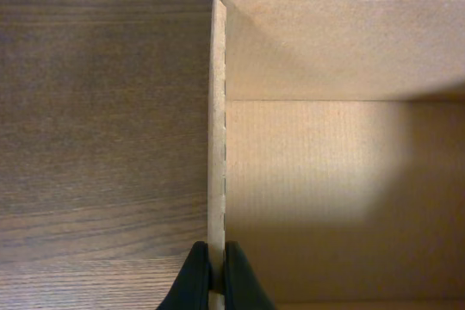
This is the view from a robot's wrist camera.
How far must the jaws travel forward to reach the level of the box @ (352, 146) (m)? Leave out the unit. 0.109
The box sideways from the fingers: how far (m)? right 0.094
